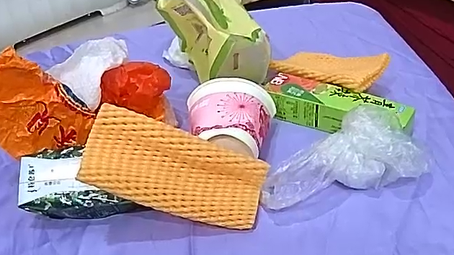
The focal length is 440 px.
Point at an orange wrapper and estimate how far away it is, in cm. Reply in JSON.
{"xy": [24, 111], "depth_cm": 36.4}
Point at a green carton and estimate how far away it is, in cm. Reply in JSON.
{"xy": [215, 33], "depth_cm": 40.2}
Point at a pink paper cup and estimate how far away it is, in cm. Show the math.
Position in the image: (229, 114)
Edges: (188, 96), (270, 125)
Span in the image = sqrt((270 - 188)^2 + (125 - 96)^2) = 87 px
Physical span ≈ 8.0 cm
Depth = focal length * physical span / span in the image = 440 * 8.0 / 87 = 40.5 cm
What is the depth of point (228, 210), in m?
0.332
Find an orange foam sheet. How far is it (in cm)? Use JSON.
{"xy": [171, 173], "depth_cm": 32.6}
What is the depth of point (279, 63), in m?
0.474
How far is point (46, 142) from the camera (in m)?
0.380
